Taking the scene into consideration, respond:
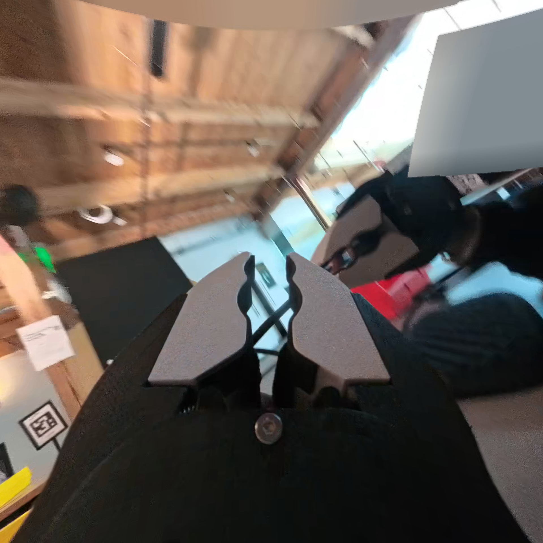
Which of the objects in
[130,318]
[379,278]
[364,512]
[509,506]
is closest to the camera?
[364,512]

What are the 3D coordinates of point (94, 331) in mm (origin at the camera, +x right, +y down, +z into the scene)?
(-445, 152, 572)

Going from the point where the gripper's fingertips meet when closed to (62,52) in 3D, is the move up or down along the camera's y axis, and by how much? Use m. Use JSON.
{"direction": "up", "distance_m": 1.760}

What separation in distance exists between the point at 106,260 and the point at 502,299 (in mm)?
891

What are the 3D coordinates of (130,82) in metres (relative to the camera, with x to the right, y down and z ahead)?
(-1.412, -1.898, 2.287)

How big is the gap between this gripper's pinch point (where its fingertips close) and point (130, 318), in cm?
62.0

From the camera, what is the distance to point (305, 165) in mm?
4938

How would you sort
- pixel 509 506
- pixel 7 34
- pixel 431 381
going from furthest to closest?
1. pixel 7 34
2. pixel 509 506
3. pixel 431 381

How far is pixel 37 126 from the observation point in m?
2.17

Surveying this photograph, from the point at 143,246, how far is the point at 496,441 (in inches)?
34.51

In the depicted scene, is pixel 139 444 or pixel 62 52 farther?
pixel 62 52

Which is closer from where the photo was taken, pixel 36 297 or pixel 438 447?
pixel 438 447

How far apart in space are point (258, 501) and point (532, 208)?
1.080 feet

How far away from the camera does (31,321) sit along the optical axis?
2.16 meters

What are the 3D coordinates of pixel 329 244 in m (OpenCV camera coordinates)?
(0.050, -0.023, 0.197)

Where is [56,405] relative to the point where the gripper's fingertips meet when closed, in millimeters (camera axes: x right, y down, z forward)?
(-4111, 2568, 4217)

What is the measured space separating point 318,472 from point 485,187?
23.0cm

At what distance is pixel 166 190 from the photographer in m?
3.50

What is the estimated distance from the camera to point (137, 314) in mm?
626

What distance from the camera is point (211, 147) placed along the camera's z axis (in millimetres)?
3670

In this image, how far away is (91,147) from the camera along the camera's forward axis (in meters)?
2.61

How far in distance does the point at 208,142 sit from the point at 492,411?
4127mm

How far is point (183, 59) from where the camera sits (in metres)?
2.37

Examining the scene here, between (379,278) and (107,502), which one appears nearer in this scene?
(107,502)

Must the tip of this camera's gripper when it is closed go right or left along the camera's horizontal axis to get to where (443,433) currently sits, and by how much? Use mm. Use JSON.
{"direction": "right", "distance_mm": 40}

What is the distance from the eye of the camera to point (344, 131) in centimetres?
468.6

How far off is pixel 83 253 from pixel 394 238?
187.78 inches
